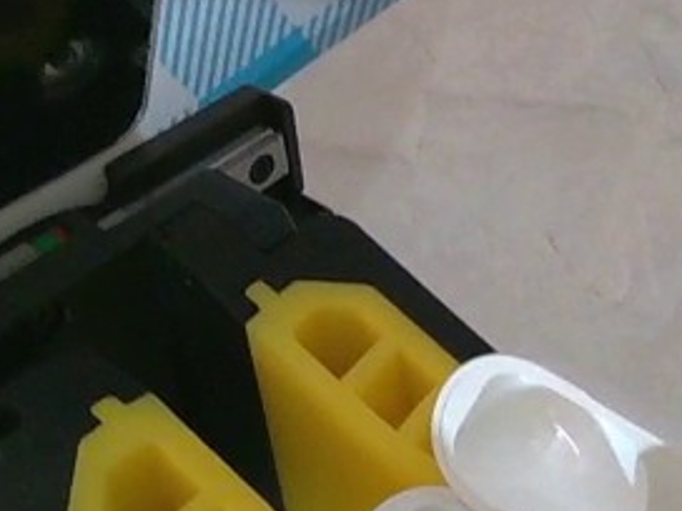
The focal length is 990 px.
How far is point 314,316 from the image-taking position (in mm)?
143

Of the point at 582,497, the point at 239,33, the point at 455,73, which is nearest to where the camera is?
the point at 582,497

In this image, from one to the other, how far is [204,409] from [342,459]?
0.036m

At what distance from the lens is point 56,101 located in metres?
0.118

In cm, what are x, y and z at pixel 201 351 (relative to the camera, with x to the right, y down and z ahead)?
(-2.1, 1.5, 15.6)

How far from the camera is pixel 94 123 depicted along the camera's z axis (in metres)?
0.126

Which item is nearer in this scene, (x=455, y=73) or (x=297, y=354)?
(x=297, y=354)

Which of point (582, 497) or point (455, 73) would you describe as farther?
point (455, 73)

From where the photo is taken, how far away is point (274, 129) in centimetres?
18.0

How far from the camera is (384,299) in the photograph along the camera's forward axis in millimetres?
147

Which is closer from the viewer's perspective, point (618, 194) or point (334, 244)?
point (334, 244)

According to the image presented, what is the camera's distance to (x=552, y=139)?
516mm

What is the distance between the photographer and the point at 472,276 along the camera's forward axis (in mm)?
500

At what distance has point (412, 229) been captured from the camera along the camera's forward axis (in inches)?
21.09

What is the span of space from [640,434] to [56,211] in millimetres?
94

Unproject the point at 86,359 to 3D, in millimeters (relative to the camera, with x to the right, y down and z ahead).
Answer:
(-33, 14, 137)

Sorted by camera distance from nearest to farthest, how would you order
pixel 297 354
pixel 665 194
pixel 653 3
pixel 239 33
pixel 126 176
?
1. pixel 297 354
2. pixel 126 176
3. pixel 665 194
4. pixel 653 3
5. pixel 239 33

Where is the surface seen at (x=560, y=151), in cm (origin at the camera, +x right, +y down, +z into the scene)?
(11.6, -5.5, 51.0)

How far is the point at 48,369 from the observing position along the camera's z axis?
0.445 ft

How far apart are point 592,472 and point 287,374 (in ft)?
0.145
